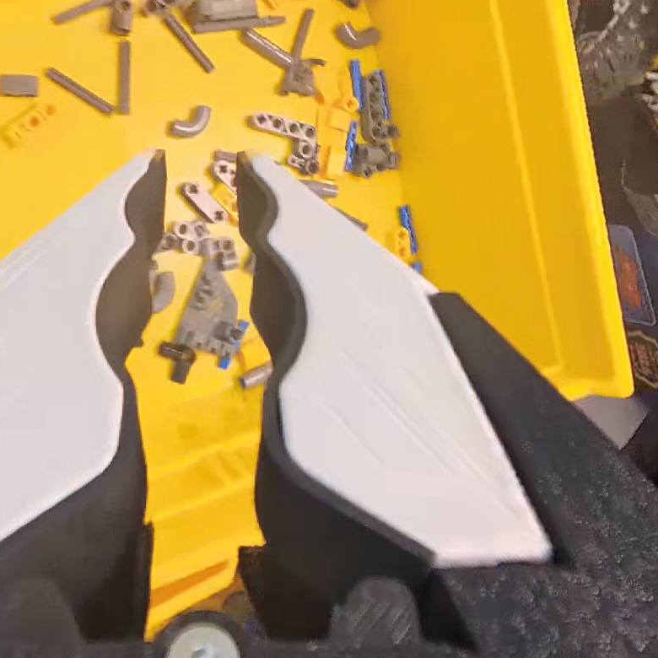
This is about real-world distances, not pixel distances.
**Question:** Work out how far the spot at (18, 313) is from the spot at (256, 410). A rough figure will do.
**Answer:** About 20 cm, straight-line.

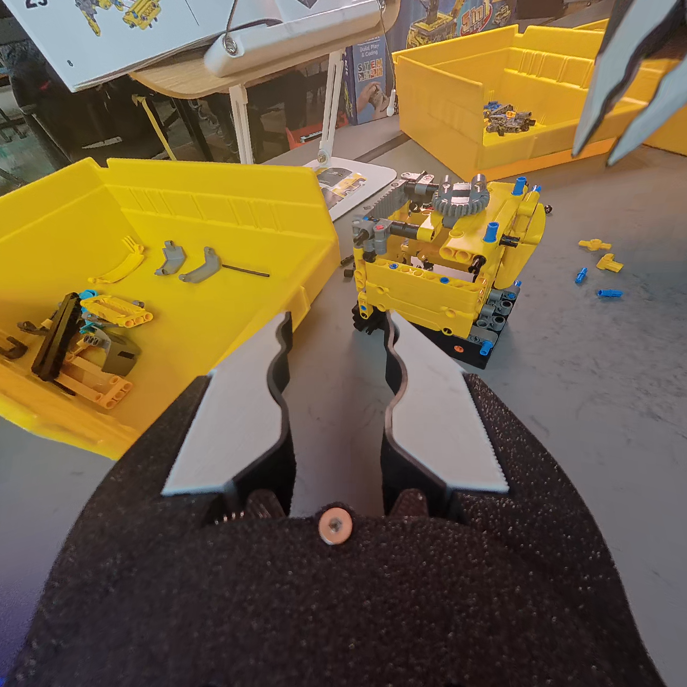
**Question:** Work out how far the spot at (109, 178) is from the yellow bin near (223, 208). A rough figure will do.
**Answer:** About 15 cm, straight-line.

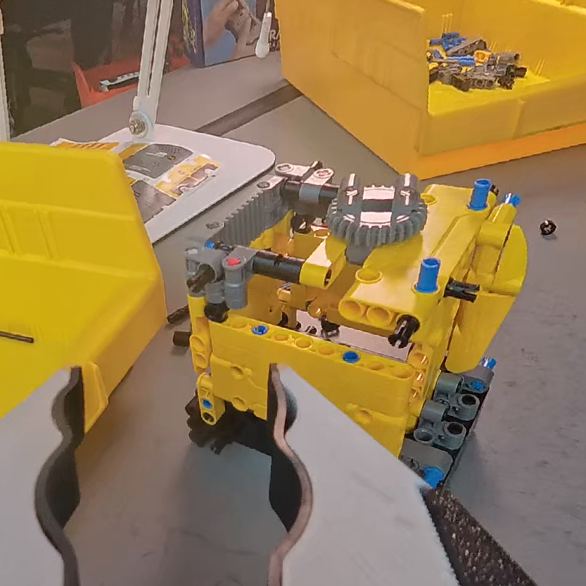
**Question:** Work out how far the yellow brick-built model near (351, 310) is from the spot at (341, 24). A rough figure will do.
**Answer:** About 37 cm, straight-line.

